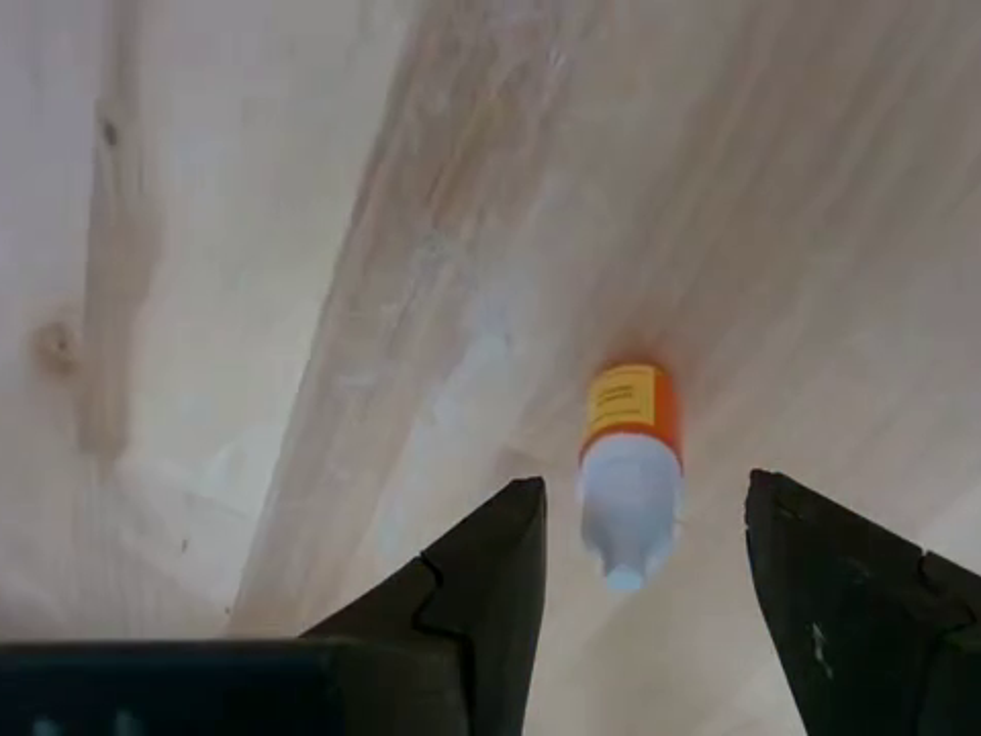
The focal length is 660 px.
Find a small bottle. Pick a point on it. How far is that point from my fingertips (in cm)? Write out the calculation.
Where the fingertips would meet: at (641, 490), depth ~ 11.0 cm
Small bottle: at (630, 458), depth ~ 11.5 cm
Ahead = object depth - fingertip depth = 11.5 - 11.0 = 0.5 cm
Right of the fingertips ~ -0.1 cm
Down from the fingertips ~ -0.5 cm
Distance = sqrt(ahead**2 + right**2 + down**2) = sqrt(0.5**2 + (-0.1)**2 + (-0.5)**2) = 0.7 cm
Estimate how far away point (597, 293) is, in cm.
12.8
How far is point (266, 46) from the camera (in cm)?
10.8
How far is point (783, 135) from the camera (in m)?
0.109
